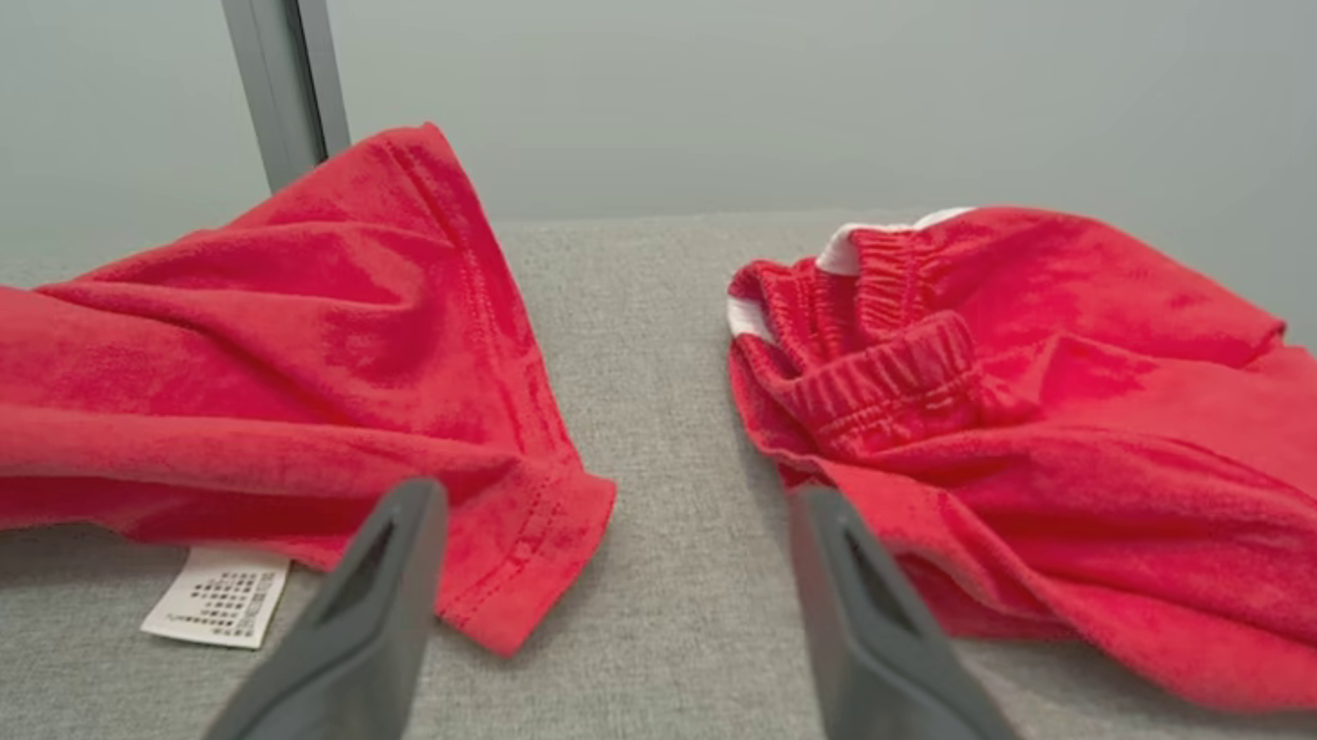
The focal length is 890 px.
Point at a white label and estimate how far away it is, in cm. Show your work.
Position in the image: (219, 603)
Opposite edges: (168, 588), (276, 604)
Apparent size = sqrt((276 - 168)^2 + (604 - 588)^2) = 109 px
Physical size ≈ 2.6 cm
Distance from the camera = focal length * physical size / apparent size = 890 * 2.6 / 109 = 21.2 cm
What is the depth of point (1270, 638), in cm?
18.0
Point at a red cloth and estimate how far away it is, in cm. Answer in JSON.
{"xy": [1108, 464], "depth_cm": 18.4}
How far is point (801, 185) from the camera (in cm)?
66.6
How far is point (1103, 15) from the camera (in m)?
0.596
